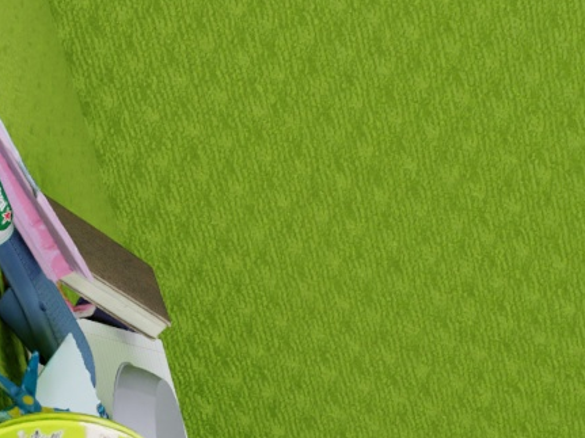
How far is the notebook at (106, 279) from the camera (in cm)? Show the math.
Endpoints: (52, 199), (158, 336)
Real span ≈ 20.0 cm
Span in pixels = √((158 - 52)² + (336 - 199)²) = 173 px
Focal length ≈ 1250 px
Distance = focal length × real span / span in pixels = 1250 × 20.0 / 173 = 144.5 cm
